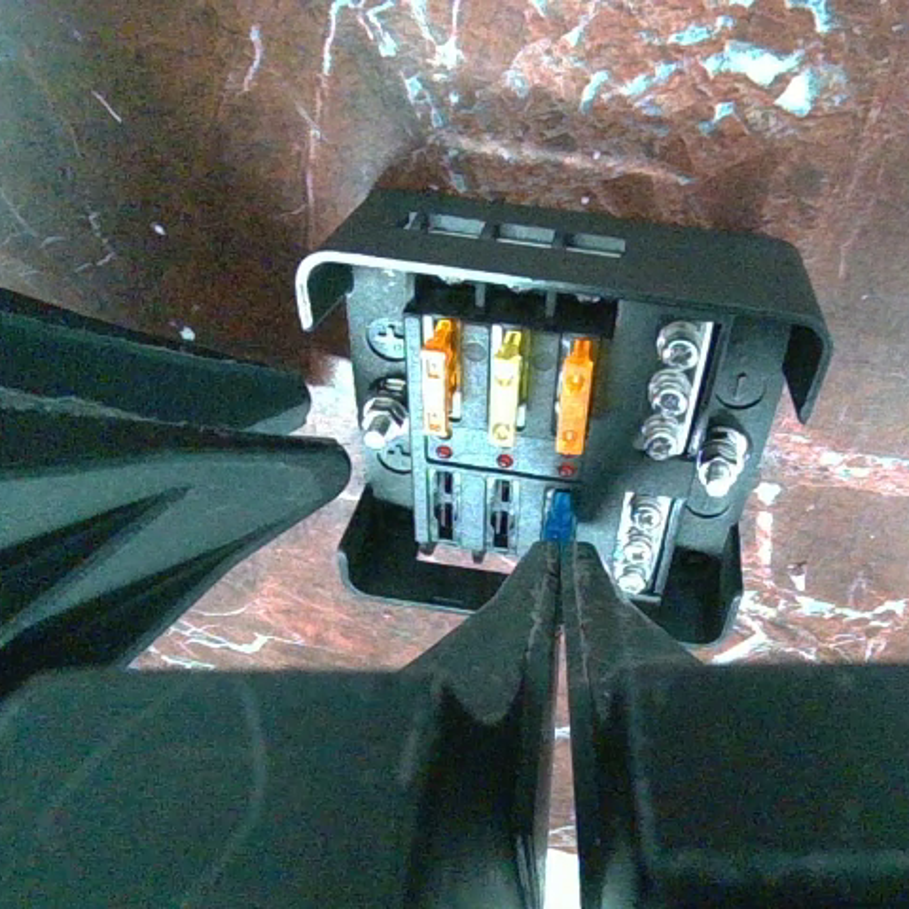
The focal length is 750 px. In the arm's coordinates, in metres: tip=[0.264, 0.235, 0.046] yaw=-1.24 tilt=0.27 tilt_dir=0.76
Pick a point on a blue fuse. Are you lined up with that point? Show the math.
Blue fuse: at (557, 504)
Going straight down, the gripper lands at: (546, 517)
Offset right in the picture ≈ 0.003 m
Offset up in the picture ≈ 0.005 m
Picture right, in the arm's axes = (cos(yaw), sin(yaw)) = (cos(-1.24), sin(-1.24)) = (0.325, -0.946)
Picture up, in the arm's axes = (-sin(yaw), cos(yaw)) = (0.946, 0.325)
Move = offset right × picture right + offset up × picture up = 0.003 × (0.325, -0.946) + 0.005 × (0.946, 0.325) = (0.006, -0.001) m
Target = tip + move = (0.264, 0.235) + (0.006, -0.001) = (0.270, 0.234) m
Length of the move = √(0.006² + (-0.001)²) = 0.006 m
Lined up (within 0.02 m)? 0.006 < 0.02, so yes
